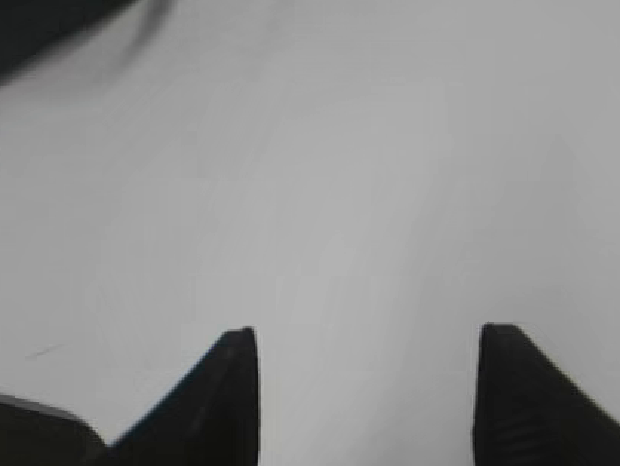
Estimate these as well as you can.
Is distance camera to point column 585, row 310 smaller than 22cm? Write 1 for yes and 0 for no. 0
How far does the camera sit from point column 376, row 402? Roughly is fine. 35cm.
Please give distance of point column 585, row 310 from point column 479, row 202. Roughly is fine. 8cm.
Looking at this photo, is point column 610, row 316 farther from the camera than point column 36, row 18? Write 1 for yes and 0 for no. 0
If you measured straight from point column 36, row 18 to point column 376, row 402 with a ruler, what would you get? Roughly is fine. 29cm.
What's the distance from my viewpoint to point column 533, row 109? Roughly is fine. 44cm.
